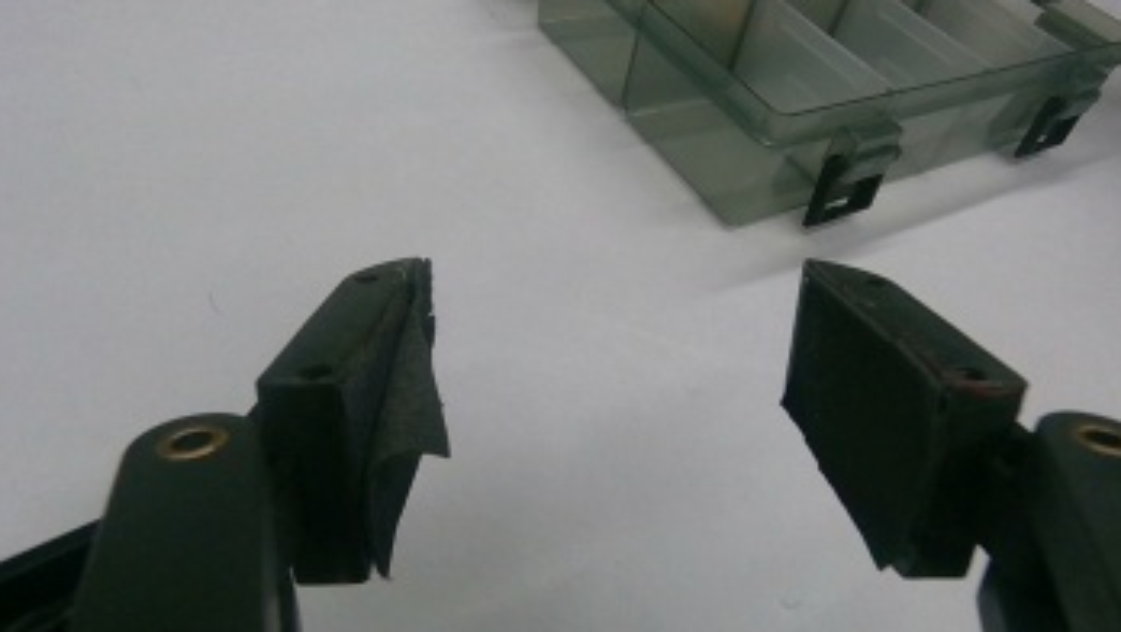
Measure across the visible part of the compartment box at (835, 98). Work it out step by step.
True size: about 18.1 cm
Endpoints: (610, 98), (1096, 98)
Apparent size = 1096 - 610 = 486 px
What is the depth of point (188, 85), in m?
0.212
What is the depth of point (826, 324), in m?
0.099
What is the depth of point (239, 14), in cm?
24.0
